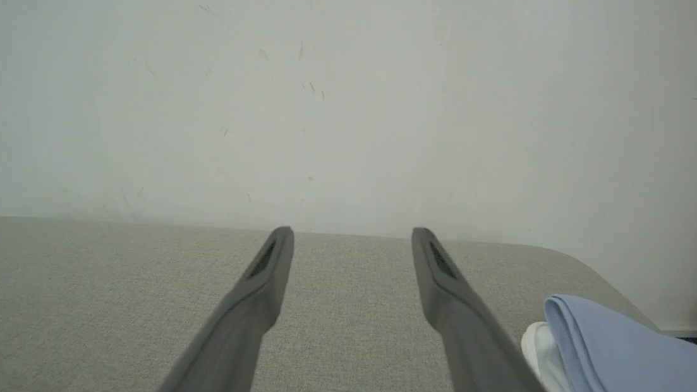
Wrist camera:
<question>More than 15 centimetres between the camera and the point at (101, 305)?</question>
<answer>yes</answer>
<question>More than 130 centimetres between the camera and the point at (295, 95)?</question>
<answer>no</answer>
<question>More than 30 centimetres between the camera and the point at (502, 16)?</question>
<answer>yes</answer>
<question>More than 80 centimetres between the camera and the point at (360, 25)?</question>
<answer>no</answer>
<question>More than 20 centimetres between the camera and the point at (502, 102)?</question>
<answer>yes</answer>
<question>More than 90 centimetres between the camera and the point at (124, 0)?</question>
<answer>no</answer>
